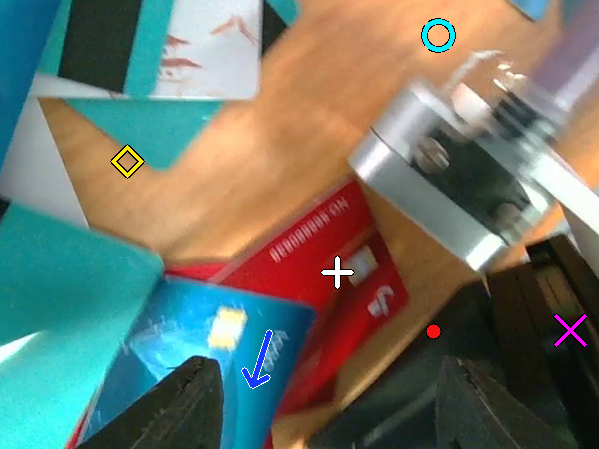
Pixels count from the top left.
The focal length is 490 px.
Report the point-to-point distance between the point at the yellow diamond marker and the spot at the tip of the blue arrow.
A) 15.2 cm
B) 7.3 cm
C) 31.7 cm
B)
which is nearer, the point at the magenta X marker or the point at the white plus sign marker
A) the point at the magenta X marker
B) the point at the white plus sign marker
A)
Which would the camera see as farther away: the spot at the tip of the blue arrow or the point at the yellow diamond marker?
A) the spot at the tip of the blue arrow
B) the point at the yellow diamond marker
A)
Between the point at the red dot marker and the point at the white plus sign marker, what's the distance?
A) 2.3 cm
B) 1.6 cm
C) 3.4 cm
C)
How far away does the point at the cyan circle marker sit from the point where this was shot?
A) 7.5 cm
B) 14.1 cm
B)
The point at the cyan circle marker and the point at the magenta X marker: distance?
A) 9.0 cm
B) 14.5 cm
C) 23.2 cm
A)
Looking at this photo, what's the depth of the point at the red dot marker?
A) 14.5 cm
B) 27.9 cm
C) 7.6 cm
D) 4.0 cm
A)
